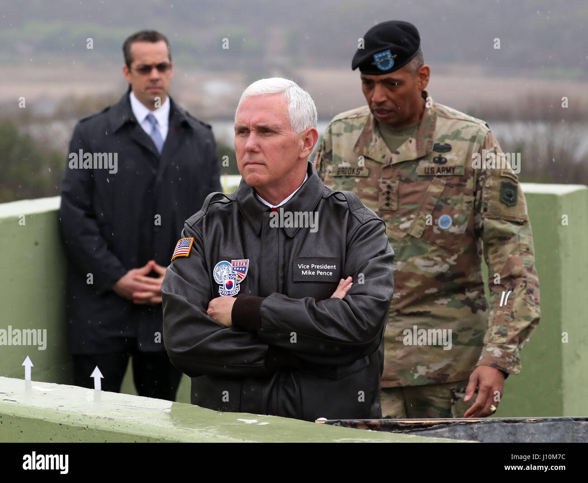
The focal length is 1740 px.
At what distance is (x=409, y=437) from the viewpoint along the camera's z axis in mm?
3838

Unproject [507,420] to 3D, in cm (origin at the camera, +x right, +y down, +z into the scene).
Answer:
(54, 45, 436)

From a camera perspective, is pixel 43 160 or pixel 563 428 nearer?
pixel 563 428

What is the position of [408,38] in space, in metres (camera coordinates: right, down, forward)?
(0.47, -0.83, 7.12)

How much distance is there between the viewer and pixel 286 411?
4.75 m

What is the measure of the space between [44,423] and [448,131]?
349 centimetres

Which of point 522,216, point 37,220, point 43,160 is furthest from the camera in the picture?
point 43,160

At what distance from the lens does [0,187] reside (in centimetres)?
4231

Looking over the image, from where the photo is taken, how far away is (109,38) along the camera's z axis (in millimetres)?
56469

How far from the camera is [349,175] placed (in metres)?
7.49

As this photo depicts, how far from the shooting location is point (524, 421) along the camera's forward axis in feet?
14.2

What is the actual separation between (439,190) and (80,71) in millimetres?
49355

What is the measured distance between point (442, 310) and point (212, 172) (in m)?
2.41

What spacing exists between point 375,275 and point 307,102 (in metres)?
0.56

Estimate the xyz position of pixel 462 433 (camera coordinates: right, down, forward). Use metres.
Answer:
(0.42, 0.48, 4.34)

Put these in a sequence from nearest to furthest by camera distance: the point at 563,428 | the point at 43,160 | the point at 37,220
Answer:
1. the point at 563,428
2. the point at 37,220
3. the point at 43,160

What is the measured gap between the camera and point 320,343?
4703mm

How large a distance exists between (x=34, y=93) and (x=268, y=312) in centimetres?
4955

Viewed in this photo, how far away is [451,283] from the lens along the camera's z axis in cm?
715

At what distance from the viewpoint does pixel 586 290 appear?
10430 mm

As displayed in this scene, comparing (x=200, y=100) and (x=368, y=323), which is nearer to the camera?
(x=368, y=323)

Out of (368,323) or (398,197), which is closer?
(368,323)

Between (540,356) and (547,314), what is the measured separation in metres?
0.26
